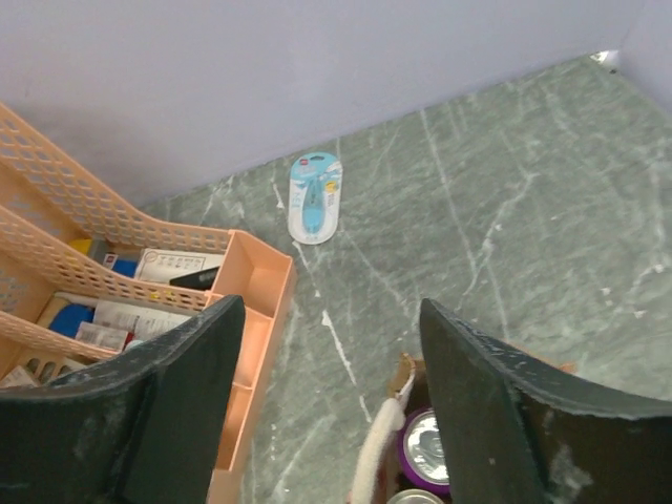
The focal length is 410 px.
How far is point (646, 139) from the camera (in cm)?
60.7
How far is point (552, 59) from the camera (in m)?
0.696
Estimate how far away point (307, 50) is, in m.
0.527
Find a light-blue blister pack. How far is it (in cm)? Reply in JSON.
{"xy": [314, 197], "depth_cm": 59.8}
